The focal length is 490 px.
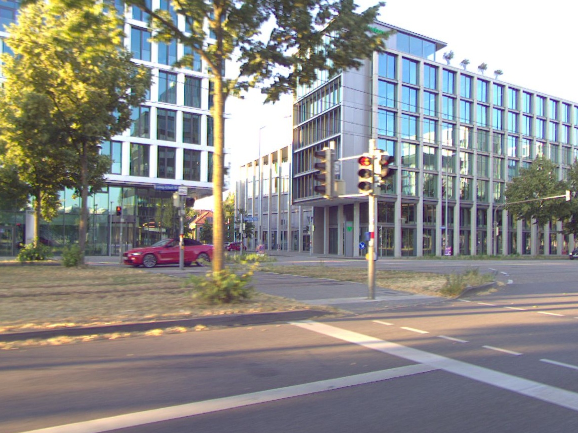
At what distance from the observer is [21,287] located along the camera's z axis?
33.7ft

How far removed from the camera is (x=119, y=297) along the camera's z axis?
909 cm

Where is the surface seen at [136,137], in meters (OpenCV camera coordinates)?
(-13.80, -6.92, 43.04)

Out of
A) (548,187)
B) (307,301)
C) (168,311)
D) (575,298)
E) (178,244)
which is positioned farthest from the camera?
(548,187)

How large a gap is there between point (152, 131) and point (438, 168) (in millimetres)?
40700

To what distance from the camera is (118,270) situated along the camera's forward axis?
1615cm

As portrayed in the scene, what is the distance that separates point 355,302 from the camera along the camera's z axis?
1014 centimetres

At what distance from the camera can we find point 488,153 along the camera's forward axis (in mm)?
75642

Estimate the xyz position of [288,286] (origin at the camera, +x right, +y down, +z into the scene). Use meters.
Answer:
(-0.04, 1.68, 12.32)

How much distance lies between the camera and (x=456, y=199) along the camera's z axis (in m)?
71.1

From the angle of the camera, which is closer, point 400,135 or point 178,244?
point 178,244

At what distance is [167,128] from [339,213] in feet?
99.7

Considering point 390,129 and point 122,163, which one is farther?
point 390,129

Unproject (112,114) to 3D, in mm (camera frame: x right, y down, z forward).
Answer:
(-6786, -3773, 18218)

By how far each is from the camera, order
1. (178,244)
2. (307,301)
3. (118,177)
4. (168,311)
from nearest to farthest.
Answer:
1. (168,311)
2. (307,301)
3. (178,244)
4. (118,177)

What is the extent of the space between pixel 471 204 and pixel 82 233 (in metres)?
64.4

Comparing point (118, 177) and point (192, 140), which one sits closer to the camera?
point (118, 177)

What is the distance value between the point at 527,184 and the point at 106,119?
52823 millimetres

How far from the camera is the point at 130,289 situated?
34.9 feet

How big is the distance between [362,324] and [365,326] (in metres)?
0.15

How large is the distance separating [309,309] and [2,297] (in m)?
5.85

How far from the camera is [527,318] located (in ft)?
30.3

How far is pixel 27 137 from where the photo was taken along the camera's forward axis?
17.6m
